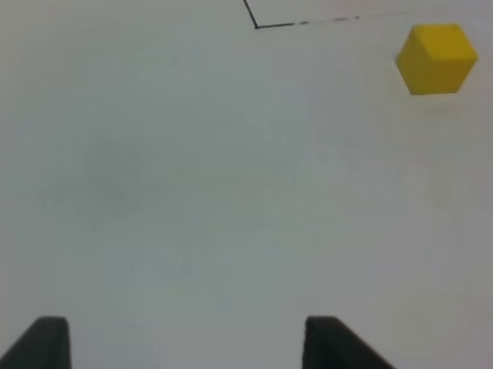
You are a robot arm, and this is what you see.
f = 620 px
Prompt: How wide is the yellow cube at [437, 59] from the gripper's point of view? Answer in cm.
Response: roughly 6.1 cm

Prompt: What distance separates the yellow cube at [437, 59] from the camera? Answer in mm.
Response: roughly 474 mm

